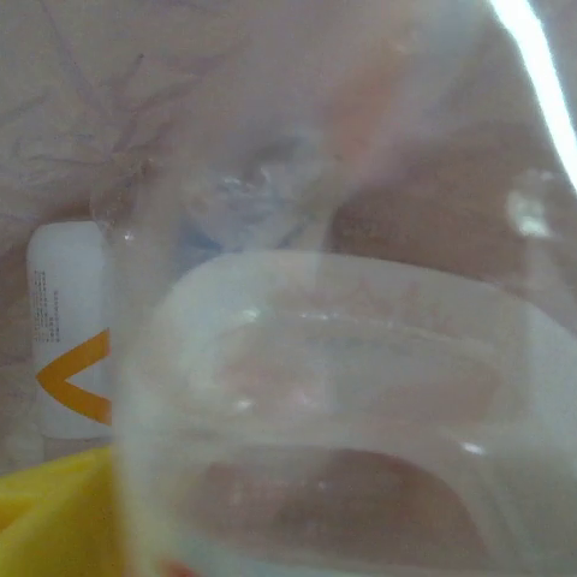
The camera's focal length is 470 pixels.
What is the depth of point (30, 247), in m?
0.216
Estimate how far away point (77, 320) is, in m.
0.213
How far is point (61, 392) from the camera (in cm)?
21.2
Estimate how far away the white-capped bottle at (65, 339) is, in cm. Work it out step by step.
True size: about 3.4 cm
Edges: (32, 339), (108, 339)
Apparent size = 108 - 32 = 76 px
Distance = focal length * true size / apparent size = 470 * 3.4 / 76 = 21.0 cm
